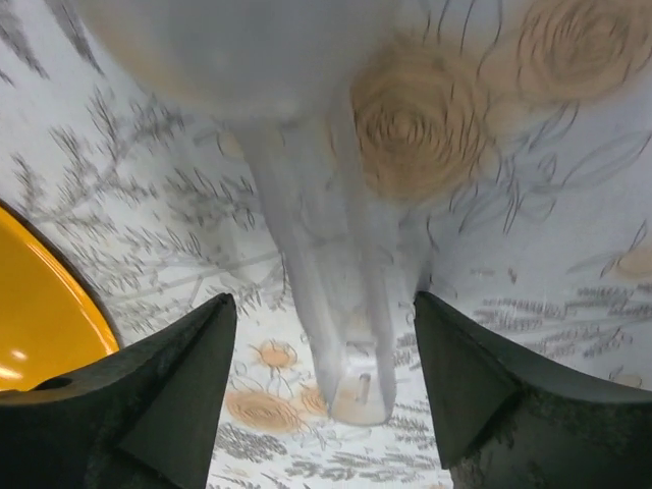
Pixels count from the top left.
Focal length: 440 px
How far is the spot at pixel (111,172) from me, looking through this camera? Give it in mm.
It's roughly 140 millimeters from the lens.
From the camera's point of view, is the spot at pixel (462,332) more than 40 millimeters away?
yes
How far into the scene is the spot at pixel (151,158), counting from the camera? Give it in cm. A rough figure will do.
Around 13 centimeters.
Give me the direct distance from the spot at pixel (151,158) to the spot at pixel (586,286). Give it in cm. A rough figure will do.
Around 14 centimeters.
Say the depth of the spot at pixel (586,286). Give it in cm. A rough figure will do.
It's 13 centimeters away.
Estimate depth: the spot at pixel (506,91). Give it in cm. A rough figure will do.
Roughly 10 centimeters from the viewpoint.
